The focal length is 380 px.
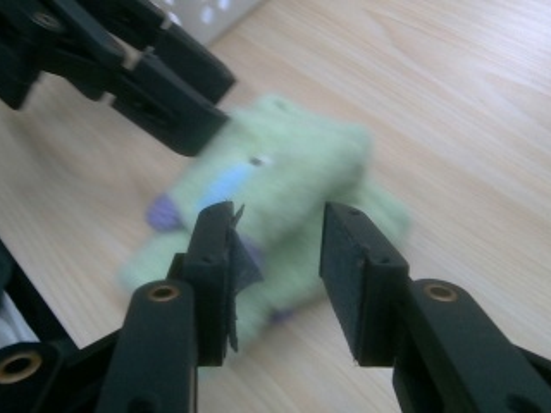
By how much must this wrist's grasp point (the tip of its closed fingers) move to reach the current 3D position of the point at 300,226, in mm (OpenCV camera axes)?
(10, 1, 35)

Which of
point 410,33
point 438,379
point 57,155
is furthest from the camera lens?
point 410,33

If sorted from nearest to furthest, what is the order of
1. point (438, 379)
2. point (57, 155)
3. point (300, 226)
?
point (438, 379) < point (300, 226) < point (57, 155)

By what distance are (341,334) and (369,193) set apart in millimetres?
64

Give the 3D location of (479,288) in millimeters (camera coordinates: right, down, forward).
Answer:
(87, 35, 168)

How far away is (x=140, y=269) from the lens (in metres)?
0.170

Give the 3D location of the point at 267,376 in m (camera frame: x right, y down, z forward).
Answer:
(-0.003, 0.070, 0.154)

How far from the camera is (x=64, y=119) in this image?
0.222m

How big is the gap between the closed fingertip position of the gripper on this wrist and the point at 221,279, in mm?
42

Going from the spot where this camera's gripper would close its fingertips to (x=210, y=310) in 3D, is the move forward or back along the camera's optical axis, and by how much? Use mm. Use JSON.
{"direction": "back", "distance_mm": 39}

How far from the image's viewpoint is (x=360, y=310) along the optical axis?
7.7cm

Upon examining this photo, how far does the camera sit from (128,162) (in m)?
0.206

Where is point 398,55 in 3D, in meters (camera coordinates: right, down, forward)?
(0.074, -0.091, 0.233)

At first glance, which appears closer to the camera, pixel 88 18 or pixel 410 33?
pixel 88 18

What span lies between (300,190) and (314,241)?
2.4 centimetres

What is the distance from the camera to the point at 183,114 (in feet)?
0.469

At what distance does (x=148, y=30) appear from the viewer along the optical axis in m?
0.168

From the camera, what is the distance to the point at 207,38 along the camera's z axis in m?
0.239

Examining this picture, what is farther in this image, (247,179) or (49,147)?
(49,147)

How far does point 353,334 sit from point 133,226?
141mm

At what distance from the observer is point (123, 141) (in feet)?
0.697

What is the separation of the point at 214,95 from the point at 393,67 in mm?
114

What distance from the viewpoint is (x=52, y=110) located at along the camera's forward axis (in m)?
0.226

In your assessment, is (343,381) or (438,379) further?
(343,381)

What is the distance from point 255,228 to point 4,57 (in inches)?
3.71

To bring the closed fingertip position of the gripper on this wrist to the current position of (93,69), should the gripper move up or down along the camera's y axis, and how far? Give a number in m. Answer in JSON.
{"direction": "up", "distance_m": 0.052}

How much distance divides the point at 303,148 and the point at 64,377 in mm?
111
